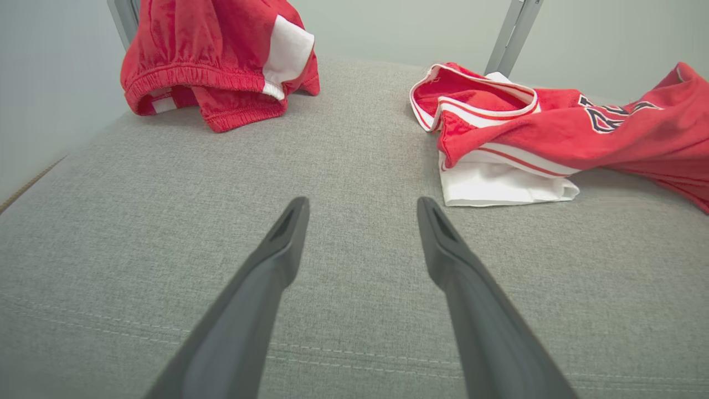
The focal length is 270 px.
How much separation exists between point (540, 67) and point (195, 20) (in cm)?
86.1

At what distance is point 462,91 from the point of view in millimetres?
303

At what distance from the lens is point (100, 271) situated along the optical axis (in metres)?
0.171

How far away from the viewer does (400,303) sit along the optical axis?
6.96 inches

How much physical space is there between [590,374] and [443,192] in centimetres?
15.4

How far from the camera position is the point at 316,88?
327 millimetres

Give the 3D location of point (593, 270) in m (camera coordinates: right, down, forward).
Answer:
(0.182, 0.060, 0.198)

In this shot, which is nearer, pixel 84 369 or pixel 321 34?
pixel 84 369

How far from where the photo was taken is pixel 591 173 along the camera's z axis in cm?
26.4

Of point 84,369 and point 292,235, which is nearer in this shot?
point 292,235

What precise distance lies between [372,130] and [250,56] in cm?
13.6

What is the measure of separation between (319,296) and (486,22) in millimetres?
793

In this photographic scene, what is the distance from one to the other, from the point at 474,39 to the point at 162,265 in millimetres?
824

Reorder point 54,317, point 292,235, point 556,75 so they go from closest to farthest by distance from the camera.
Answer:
point 292,235, point 54,317, point 556,75

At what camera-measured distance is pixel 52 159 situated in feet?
1.606

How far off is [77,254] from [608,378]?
36.2cm

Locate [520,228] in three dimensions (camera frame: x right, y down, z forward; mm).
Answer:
(135, 30, 215)

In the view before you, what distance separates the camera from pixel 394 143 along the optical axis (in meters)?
0.271

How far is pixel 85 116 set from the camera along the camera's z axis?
1.835 ft

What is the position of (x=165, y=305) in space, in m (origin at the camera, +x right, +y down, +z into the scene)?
(-0.116, 0.071, 0.165)

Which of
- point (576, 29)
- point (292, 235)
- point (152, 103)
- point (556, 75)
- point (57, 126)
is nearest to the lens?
point (292, 235)

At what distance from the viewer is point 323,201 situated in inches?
8.50

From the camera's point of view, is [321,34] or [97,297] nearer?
[97,297]
